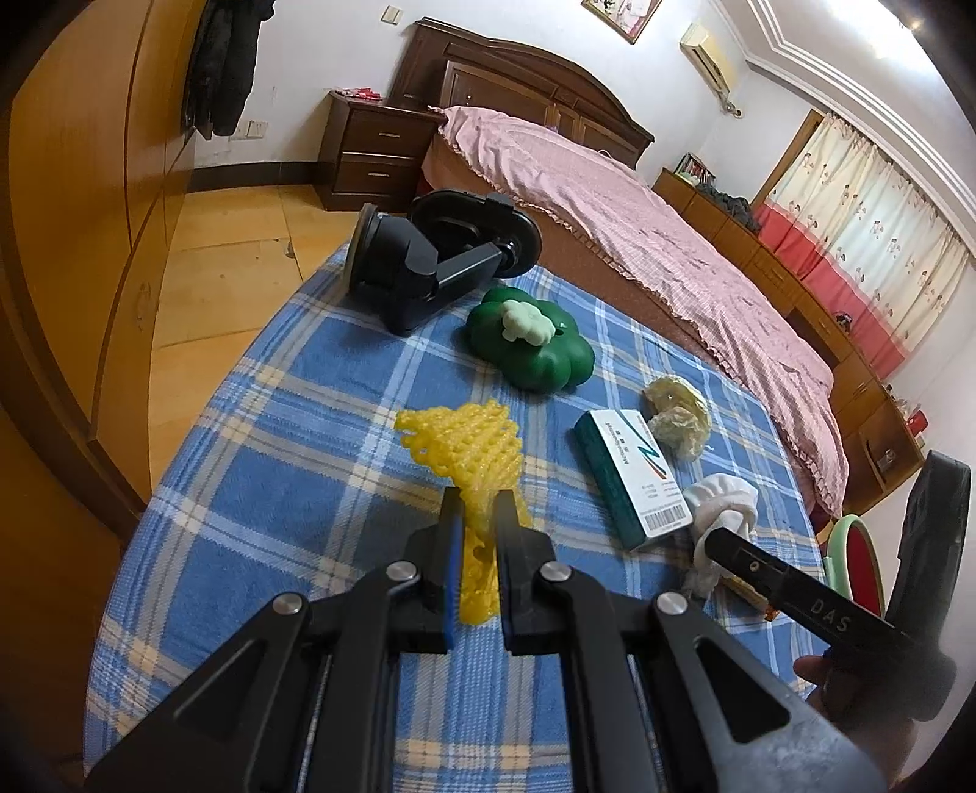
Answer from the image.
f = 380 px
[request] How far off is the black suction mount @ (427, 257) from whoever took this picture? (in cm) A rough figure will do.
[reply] About 22 centimeters.
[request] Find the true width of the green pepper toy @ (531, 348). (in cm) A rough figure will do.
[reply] About 9 centimeters.
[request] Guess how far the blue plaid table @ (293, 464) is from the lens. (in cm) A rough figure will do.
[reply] About 15 centimeters.
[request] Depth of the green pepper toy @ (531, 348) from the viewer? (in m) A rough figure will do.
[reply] About 0.23 meters.
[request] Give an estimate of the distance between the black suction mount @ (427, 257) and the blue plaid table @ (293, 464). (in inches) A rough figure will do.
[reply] About 6 inches.
